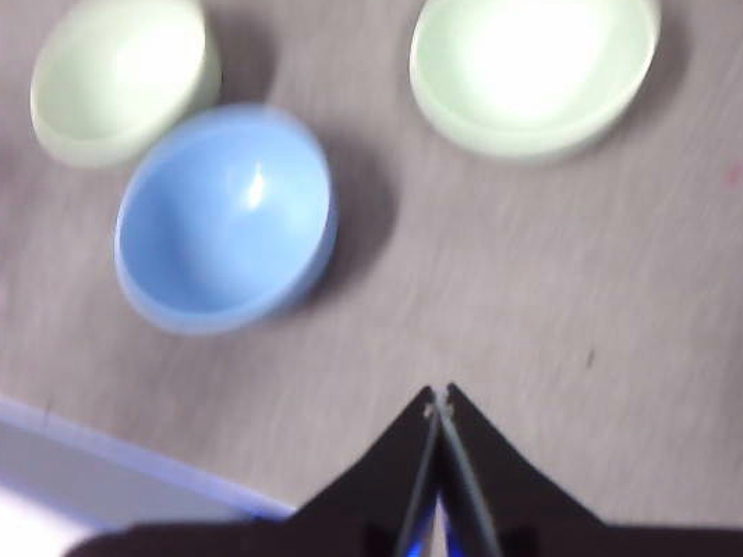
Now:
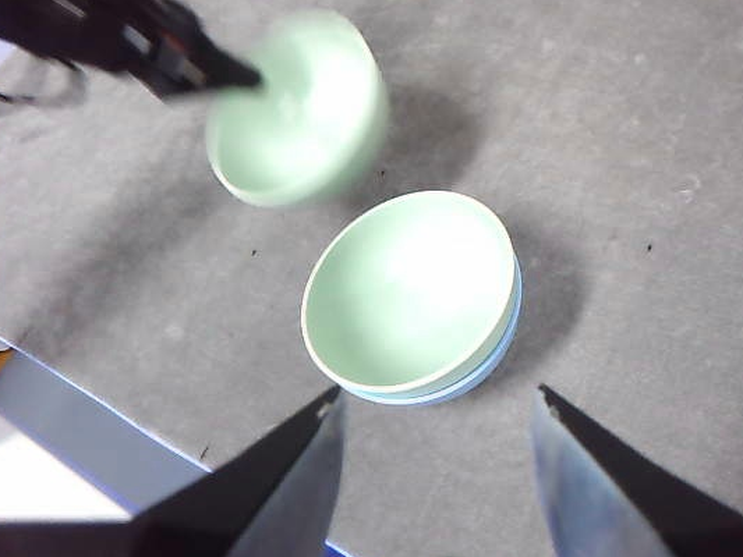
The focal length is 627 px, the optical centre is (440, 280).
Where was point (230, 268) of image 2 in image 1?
[47, 215]
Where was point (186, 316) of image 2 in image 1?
[8, 274]
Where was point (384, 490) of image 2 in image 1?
[233, 411]
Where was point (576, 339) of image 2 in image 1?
[403, 231]
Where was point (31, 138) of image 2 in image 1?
out of view
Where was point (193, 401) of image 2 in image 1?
[28, 360]
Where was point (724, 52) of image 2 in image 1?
out of view
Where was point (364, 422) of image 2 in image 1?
[206, 349]
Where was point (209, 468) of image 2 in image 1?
[56, 422]
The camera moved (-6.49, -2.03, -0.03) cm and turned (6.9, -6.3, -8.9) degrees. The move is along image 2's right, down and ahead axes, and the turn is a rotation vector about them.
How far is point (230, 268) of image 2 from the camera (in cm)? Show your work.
In image 1: (47, 215)
Lens distortion: small
Corrected for the turn = (47, 215) rotated by (-6.9, 6.3, 8.9) degrees = (148, 241)
Shift in x = 148 − 230 = -82 px
Pixels from centre = 148 − 440 = -292 px
Depth = (focal length × move right − pixels from centre × move ahead) ÷ shift = (627 × (-6.49) − (-292) × (-0.03)) ÷ (-82) = (-4069.23 − 8.76) ÷ (-82) = -4077.99 ÷ (-82) = 49.7 cm
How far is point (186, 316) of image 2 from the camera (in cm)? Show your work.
In image 1: (8, 274)
Lens distortion: small
Corrected for the turn = (8, 274) rotated by (-6.9, 6.3, 8.9) degrees = (103, 290)
Shift in x = 103 − 186 = -83 px
Pixels from centre = 103 − 440 = -337 px
Depth = (focal length × move right − pixels from centre × move ahead) ÷ shift = (627 × (-6.49) − (-337) × (-0.03)) ÷ (-83) = (-4069.23 − 10.11) ÷ (-83) = -4079.34 ÷ (-83) = 49.1 cm
